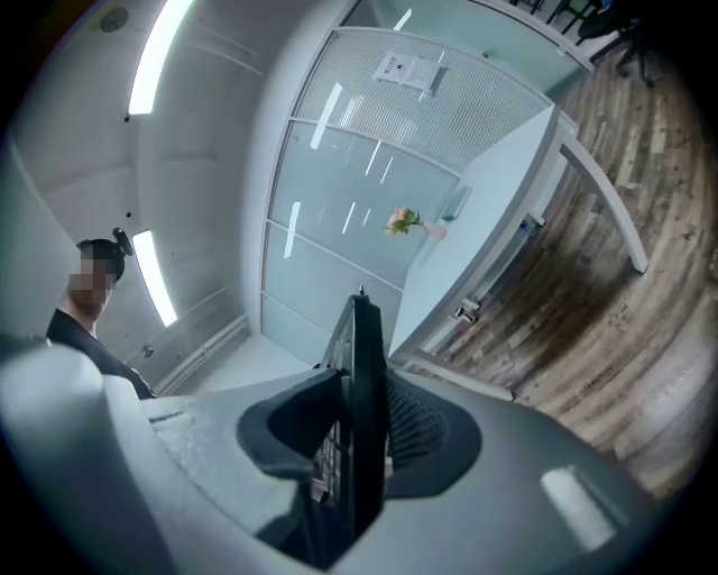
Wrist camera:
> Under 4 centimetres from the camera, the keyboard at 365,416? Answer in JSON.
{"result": false}
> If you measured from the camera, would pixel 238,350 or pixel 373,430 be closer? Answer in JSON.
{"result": "pixel 373,430"}
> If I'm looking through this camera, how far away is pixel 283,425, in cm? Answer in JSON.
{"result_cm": 5.6}
